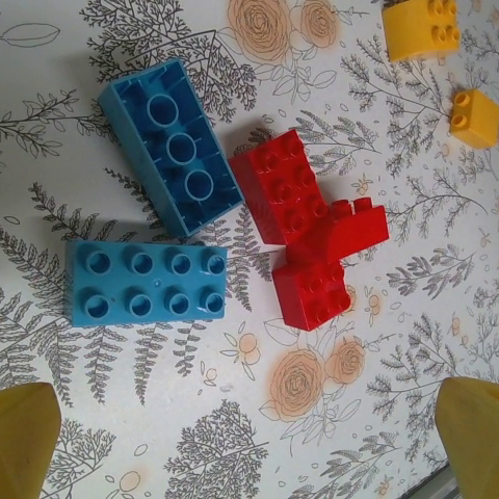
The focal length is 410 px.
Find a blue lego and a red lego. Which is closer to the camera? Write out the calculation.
Blue lego: at (151, 106), depth ≈ 16.1 cm
Red lego: at (273, 174), depth ≈ 19.1 cm
Depths: 16.1 < 19.1
Closer: blue lego
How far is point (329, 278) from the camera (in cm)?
20.7
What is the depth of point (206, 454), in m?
0.20
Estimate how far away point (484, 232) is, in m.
0.33
